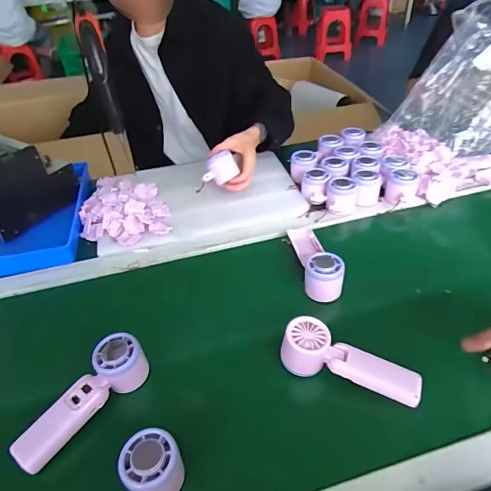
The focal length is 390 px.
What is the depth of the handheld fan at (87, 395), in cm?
44.6
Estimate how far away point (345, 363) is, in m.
0.438
